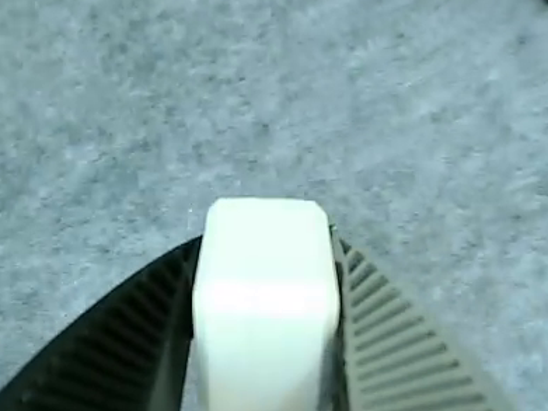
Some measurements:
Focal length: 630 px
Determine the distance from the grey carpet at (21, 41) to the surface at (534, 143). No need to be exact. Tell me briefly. About 13 centimetres, straight-line.
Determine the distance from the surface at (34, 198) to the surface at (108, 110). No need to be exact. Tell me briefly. About 3 centimetres, straight-line.
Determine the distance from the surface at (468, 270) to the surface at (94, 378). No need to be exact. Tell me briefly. About 13 centimetres, straight-line.
